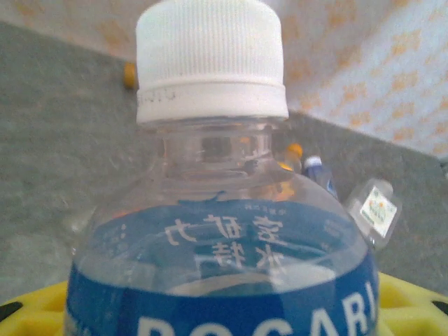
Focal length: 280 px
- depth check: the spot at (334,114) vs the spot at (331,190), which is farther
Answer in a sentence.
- The spot at (334,114) is further.
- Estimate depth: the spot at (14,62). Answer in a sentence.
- It's 44.1 cm away.
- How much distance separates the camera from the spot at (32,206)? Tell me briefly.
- Looks like 35.0 cm.
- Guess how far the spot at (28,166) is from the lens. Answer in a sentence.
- The spot at (28,166) sits about 37.2 cm away.
